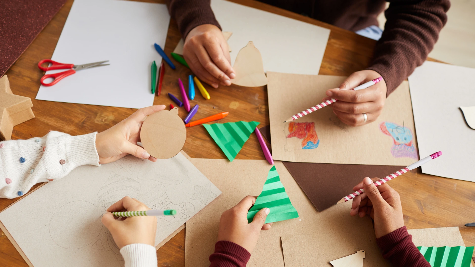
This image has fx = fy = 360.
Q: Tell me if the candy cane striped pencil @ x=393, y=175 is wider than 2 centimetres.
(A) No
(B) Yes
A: (A) No
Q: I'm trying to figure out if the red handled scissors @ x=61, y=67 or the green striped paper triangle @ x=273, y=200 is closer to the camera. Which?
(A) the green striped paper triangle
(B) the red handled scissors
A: (A) the green striped paper triangle
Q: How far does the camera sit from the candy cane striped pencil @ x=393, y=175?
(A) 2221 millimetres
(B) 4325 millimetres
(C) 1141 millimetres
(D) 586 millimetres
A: (D) 586 millimetres
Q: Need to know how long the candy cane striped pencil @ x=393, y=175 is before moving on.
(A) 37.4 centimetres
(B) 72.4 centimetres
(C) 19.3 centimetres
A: (C) 19.3 centimetres
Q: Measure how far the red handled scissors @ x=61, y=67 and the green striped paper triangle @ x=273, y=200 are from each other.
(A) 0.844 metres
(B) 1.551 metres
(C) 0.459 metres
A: (C) 0.459 metres
